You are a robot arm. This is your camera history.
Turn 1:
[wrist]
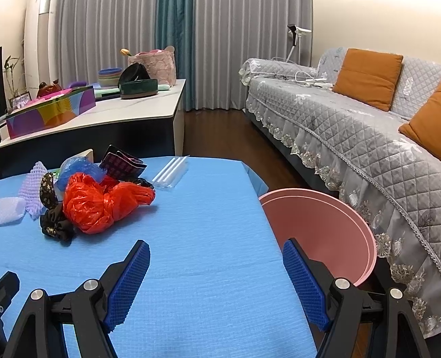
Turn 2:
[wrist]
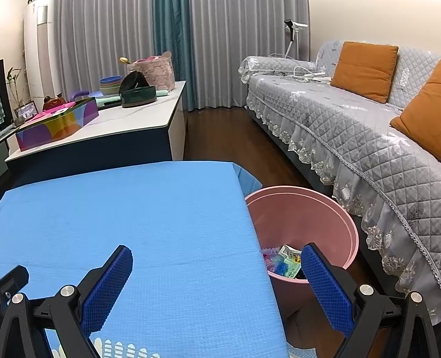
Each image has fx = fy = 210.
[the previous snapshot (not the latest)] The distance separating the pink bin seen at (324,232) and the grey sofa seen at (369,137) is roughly 30.4 centimeters.
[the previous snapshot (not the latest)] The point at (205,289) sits 19.4 centimeters from the camera.
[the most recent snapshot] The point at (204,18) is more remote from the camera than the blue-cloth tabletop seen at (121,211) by 134.0 centimeters.
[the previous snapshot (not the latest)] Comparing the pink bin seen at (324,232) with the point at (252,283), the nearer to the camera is the point at (252,283).
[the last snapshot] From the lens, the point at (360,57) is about 93.6 centimeters away.
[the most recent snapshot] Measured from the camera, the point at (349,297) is 5.9 centimeters away.
